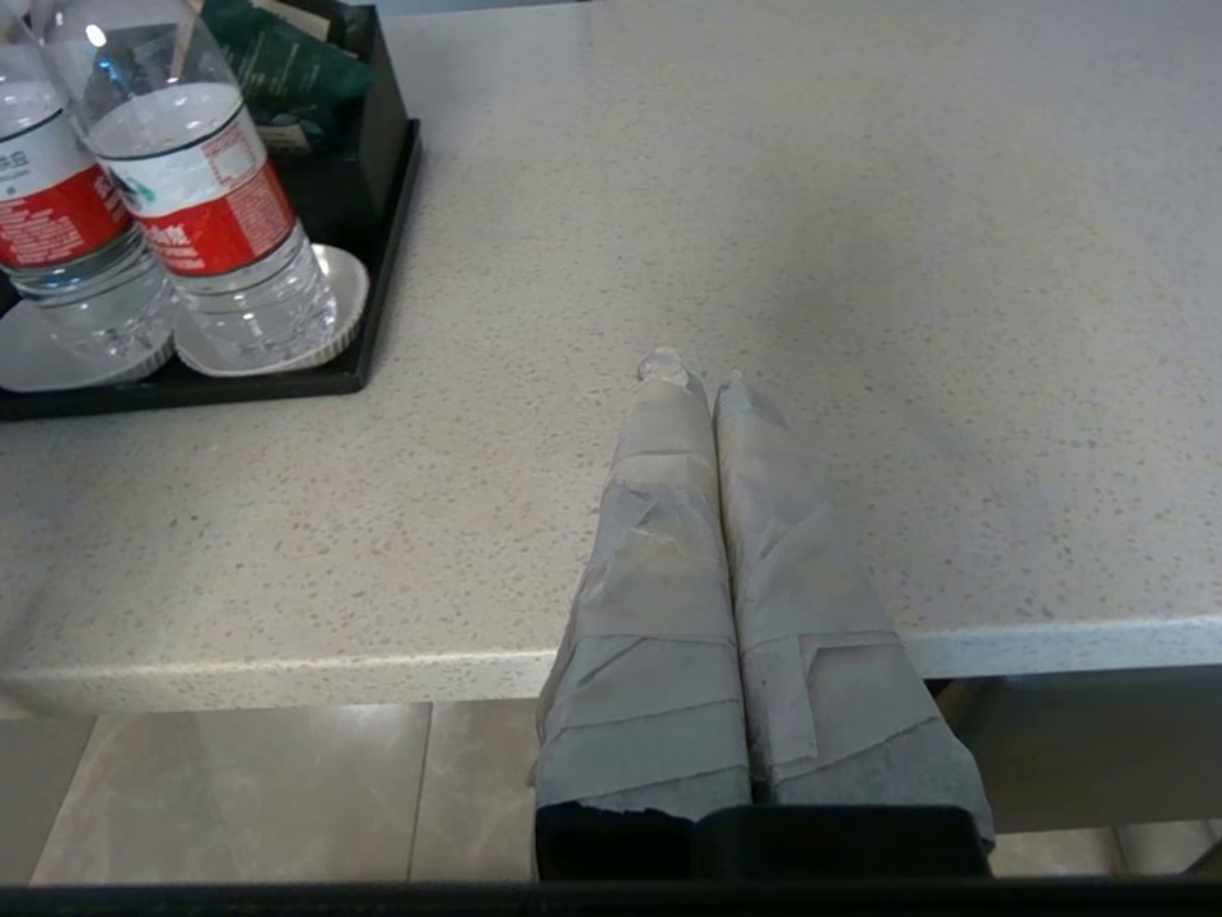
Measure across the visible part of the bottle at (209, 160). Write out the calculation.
Real size: about 5.8 cm
Opposite edges: (128, 204), (257, 135)
Size in pixels = sqrt((257 - 128)^2 + (204 - 135)^2) = 146 px
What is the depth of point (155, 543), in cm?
31.0
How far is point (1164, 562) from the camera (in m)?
0.289
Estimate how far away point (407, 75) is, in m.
0.541
